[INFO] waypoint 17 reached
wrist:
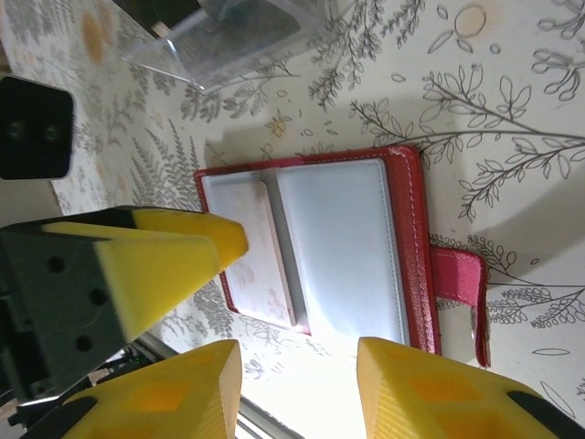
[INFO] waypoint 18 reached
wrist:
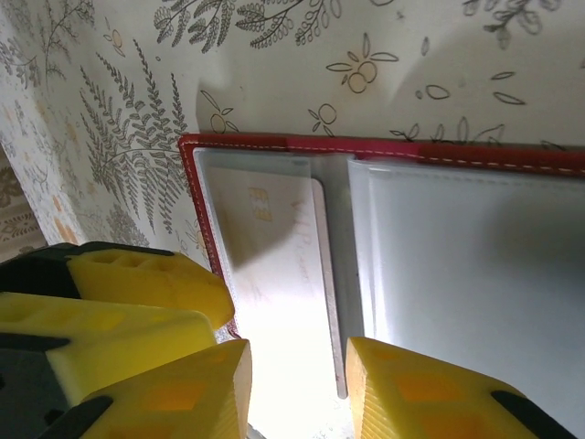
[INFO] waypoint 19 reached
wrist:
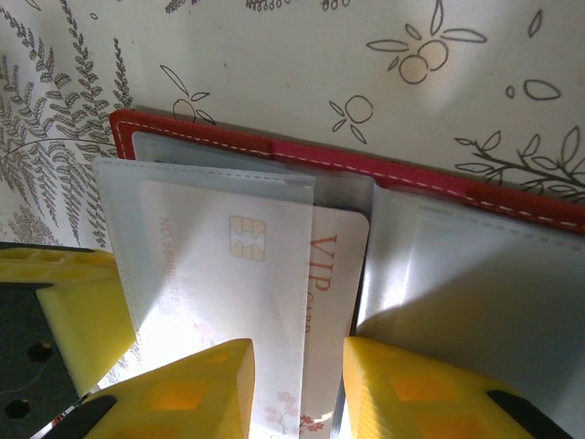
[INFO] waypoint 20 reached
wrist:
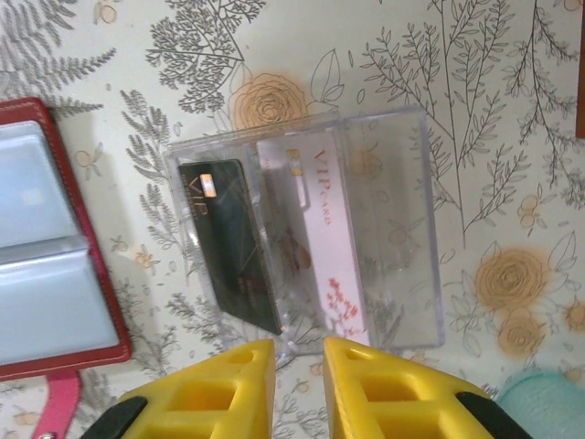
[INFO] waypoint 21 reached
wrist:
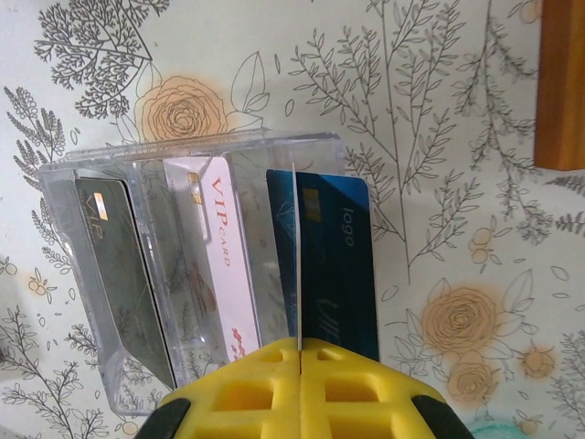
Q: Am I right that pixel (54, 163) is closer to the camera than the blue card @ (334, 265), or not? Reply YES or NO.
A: NO
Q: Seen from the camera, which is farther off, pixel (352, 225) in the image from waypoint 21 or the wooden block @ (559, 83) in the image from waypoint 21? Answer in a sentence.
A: As for pixel (352, 225) in the image from waypoint 21 and the wooden block @ (559, 83) in the image from waypoint 21, the farther away is the wooden block @ (559, 83) in the image from waypoint 21.
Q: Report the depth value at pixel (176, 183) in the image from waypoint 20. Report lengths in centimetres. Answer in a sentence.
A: Pixel (176, 183) in the image from waypoint 20 sits 19.5 cm from the camera.
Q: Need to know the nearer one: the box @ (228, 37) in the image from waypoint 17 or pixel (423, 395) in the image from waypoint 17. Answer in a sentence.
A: Depth-wise, of the box @ (228, 37) in the image from waypoint 17 and pixel (423, 395) in the image from waypoint 17, the nearer is pixel (423, 395) in the image from waypoint 17.
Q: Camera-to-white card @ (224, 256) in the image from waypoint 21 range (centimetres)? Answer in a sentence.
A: The range from the camera to the white card @ (224, 256) in the image from waypoint 21 is 12.2 cm.
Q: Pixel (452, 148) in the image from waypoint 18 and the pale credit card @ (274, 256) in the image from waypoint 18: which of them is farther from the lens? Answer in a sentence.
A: Out of pixel (452, 148) in the image from waypoint 18 and the pale credit card @ (274, 256) in the image from waypoint 18, the one further from the camera is the pale credit card @ (274, 256) in the image from waypoint 18.
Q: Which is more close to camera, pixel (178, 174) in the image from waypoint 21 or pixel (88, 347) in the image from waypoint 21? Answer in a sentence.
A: Of pixel (178, 174) in the image from waypoint 21 and pixel (88, 347) in the image from waypoint 21, nearest the camera position is pixel (178, 174) in the image from waypoint 21.
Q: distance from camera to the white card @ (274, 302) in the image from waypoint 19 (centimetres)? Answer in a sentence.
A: The white card @ (274, 302) in the image from waypoint 19 is at a depth of 9.5 cm.
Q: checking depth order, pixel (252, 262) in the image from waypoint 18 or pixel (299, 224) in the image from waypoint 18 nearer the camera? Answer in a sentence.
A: Between pixel (252, 262) in the image from waypoint 18 and pixel (299, 224) in the image from waypoint 18, the lens is nearest to pixel (299, 224) in the image from waypoint 18.
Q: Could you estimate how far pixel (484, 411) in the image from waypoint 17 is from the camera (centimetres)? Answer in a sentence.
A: Seen from the camera, pixel (484, 411) in the image from waypoint 17 lies at a depth of 5.8 cm.
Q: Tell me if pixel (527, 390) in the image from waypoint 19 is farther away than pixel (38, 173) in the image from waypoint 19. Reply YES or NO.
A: NO
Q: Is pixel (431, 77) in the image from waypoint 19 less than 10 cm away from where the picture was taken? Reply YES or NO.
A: YES
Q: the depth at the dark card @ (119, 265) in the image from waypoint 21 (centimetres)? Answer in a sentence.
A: The distance from the camera to the dark card @ (119, 265) in the image from waypoint 21 is 14.3 cm.
